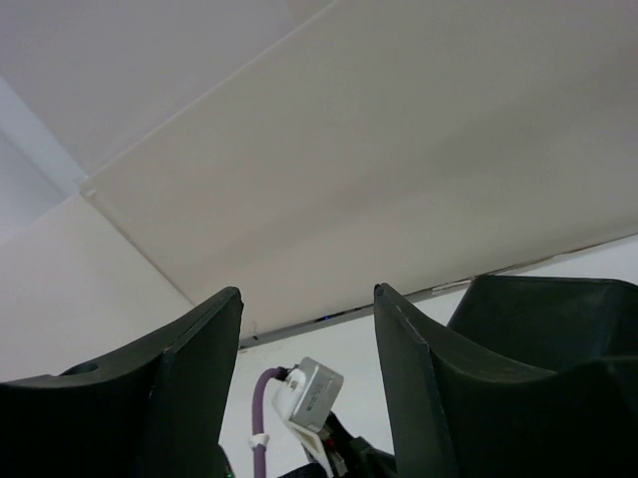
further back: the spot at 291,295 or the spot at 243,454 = The spot at 291,295
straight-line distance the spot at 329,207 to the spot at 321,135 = 6 inches
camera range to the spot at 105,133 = 34 inches
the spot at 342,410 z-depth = 28 inches
